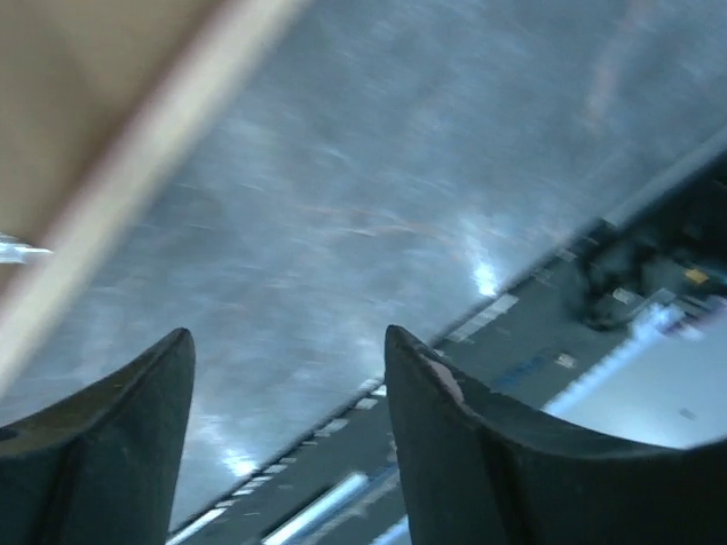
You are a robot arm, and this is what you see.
[INFO] forward reach from the jaw tips to the small silver metal clip: 3.8 cm.
[INFO] the small silver metal clip lateral side relative to the gripper: Left.
